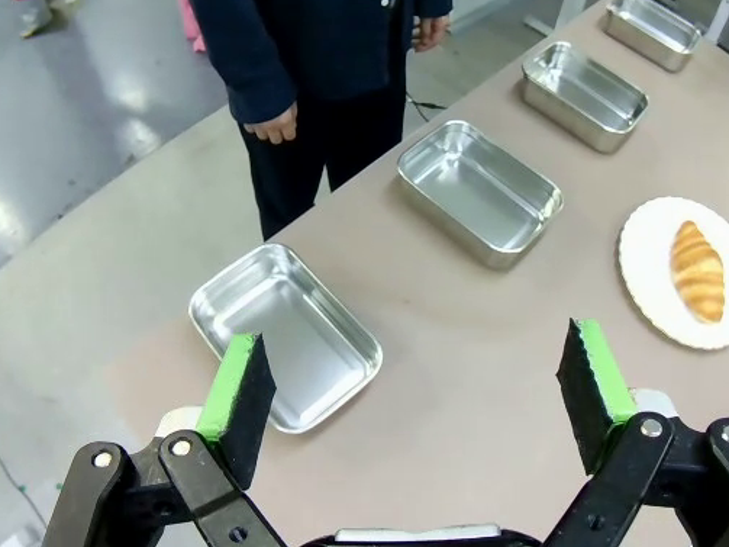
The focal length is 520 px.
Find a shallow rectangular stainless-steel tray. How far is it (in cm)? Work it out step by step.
Pixel: (322, 354)
Opposite edges: (230, 265), (342, 404)
Size in pixels = √((342 − 230)² + (404 − 265)²) = 179 px
True size ≈ 19.2 cm
Distance from the camera = focal length × true size / size in pixels = 520 × 19.2 / 179 = 55.8 cm
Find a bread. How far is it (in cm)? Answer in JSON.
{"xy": [696, 263], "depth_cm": 58.8}
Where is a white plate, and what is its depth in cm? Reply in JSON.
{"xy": [645, 253], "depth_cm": 62.8}
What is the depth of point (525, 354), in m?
0.560
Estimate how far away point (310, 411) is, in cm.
51.4
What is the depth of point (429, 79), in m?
2.091
